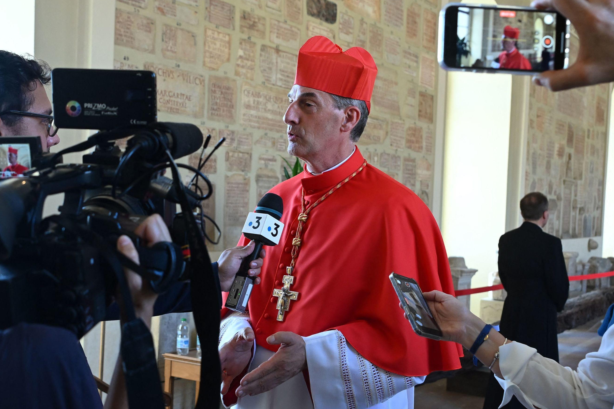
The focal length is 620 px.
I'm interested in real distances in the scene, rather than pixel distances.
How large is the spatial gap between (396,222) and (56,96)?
1.29 m

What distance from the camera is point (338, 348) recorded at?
1880 millimetres

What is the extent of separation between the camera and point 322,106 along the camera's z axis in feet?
7.49

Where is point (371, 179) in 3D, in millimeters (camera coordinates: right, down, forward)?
(239, -92, 2308)

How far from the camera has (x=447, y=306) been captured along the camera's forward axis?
1.61m

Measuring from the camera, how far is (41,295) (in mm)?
896

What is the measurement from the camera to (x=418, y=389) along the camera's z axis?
615cm

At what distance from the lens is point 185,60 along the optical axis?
420cm

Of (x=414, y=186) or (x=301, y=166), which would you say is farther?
(x=414, y=186)

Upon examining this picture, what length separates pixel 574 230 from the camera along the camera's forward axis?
37.8 ft

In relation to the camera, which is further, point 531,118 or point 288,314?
point 531,118

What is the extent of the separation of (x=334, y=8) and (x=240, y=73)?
1.46 meters

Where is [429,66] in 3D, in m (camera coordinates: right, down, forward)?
(1.38, -1.56, 7.06)

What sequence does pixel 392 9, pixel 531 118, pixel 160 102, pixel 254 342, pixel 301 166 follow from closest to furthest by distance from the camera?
pixel 254 342
pixel 160 102
pixel 301 166
pixel 392 9
pixel 531 118

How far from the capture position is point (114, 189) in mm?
980

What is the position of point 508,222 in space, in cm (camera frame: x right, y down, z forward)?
(284, 25, 878)

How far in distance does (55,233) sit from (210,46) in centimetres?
370

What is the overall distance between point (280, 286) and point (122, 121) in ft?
3.94

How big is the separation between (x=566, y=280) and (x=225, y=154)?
2.96 m

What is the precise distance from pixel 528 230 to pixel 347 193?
3.39 metres

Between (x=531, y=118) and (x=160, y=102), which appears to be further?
(x=531, y=118)

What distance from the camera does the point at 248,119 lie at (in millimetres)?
4729

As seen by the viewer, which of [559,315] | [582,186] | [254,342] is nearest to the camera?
[254,342]
